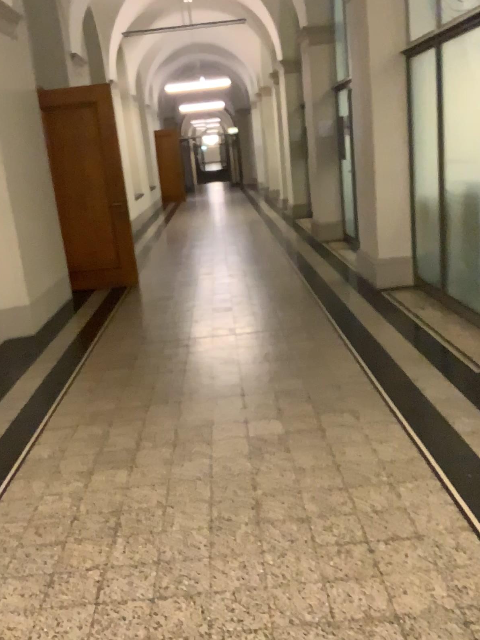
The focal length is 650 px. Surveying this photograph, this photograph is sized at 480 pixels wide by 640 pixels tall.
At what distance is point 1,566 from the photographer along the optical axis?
254cm

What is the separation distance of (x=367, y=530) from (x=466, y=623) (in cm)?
56

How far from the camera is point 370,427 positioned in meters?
3.46

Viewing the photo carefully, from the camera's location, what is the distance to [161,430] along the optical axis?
12.0ft

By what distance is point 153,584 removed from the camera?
235 cm

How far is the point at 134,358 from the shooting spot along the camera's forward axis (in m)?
4.93

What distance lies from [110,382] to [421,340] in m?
2.24

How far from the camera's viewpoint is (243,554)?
2481mm

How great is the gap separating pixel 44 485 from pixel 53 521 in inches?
14.5

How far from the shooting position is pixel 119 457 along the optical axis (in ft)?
11.0

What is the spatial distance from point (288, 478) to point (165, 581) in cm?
84

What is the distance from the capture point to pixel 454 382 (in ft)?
12.8

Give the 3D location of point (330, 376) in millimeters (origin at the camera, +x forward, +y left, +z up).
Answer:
(4260, -594, -370)

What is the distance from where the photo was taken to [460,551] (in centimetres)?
239

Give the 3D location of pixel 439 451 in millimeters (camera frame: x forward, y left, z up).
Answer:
(3106, -945, -626)

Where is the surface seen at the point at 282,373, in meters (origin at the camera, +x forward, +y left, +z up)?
(4.38, -0.29, -0.36)
